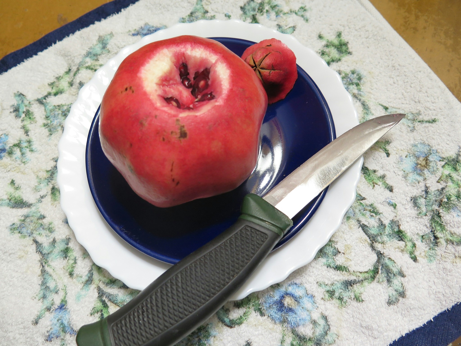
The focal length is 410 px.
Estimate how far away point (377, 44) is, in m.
0.338
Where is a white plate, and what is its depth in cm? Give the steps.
Position in the image: (151, 267)
Edge pixels: (62, 193), (357, 124)
Apparent size = √((357 − 62)² + (193 − 124)²) = 303 px
Real size ≈ 20.6 cm
Distance = focal length × real size / apparent size = 410 × 20.6 / 303 = 27.9 cm
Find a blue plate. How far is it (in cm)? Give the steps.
Position in the image: (220, 210)
Edge pixels: (113, 229), (331, 120)
Apparent size = √((331 − 113)² + (229 − 120)²) = 244 px
Real size ≈ 16.4 cm
Distance = focal length × real size / apparent size = 410 × 16.4 / 244 = 27.6 cm
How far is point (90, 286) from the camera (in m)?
0.290
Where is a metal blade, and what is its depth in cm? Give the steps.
Position in the image: (328, 165)
Edge pixels: (275, 206), (404, 114)
Apparent size = √((404 − 275)² + (206 − 114)²) = 158 px
Real size ≈ 10.4 cm
Distance = focal length × real size / apparent size = 410 × 10.4 / 158 = 27.0 cm
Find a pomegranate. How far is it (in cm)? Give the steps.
Position in the image: (182, 120)
Edge pixels: (139, 194), (226, 48)
Apparent size = √((226 − 139)² + (194 − 48)²) = 170 px
Real size ≈ 9.2 cm
Distance = focal length × real size / apparent size = 410 × 9.2 / 170 = 22.2 cm
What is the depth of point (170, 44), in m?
0.230
